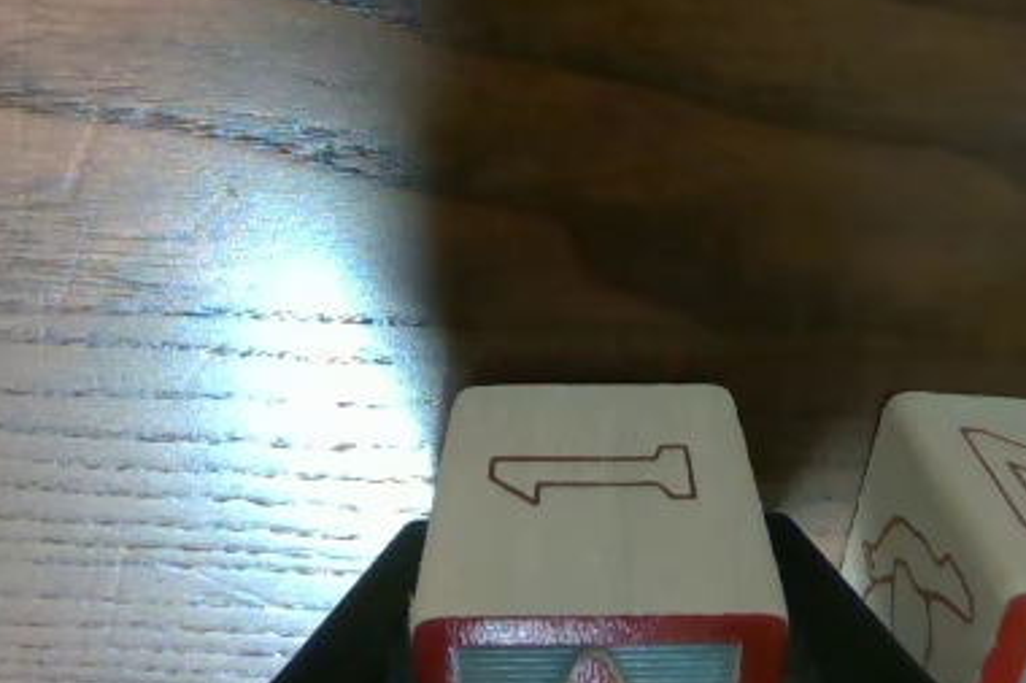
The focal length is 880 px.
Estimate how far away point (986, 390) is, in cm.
9.6
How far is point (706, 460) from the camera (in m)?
0.085
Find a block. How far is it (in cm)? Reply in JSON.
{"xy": [598, 595], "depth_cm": 7.0}
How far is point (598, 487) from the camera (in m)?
0.082
